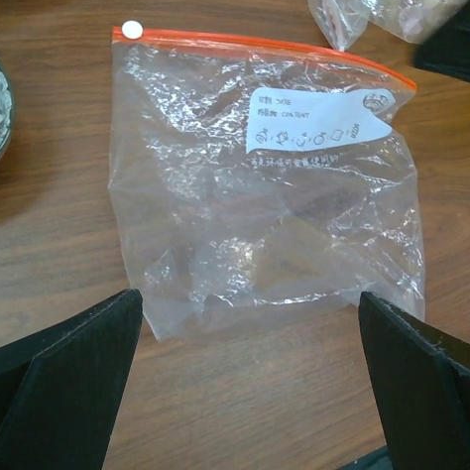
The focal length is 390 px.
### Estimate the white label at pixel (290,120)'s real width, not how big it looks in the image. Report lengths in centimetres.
4.9

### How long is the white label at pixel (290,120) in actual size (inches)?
4.5

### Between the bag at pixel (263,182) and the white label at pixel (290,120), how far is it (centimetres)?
6.1

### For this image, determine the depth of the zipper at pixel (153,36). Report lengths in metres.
0.322

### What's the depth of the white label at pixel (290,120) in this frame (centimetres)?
34.1

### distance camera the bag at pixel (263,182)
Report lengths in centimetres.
33.4

